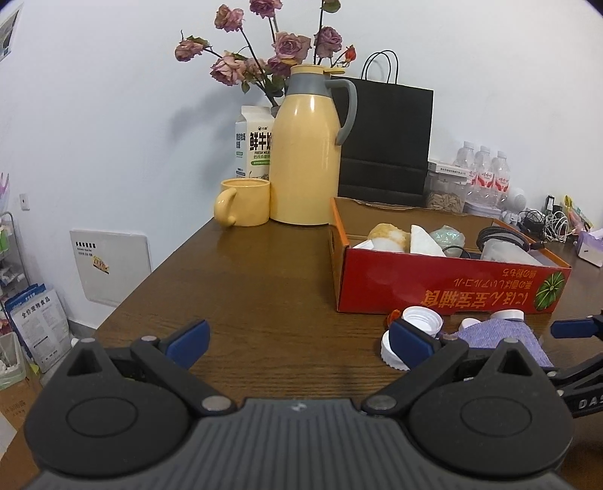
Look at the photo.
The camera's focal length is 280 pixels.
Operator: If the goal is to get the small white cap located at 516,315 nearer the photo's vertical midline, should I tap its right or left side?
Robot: right
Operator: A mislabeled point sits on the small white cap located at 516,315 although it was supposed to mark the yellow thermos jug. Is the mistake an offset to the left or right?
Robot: right
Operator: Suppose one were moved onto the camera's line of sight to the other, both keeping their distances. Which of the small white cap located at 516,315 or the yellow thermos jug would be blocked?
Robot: the yellow thermos jug
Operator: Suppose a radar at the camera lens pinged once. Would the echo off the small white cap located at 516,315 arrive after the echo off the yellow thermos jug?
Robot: no
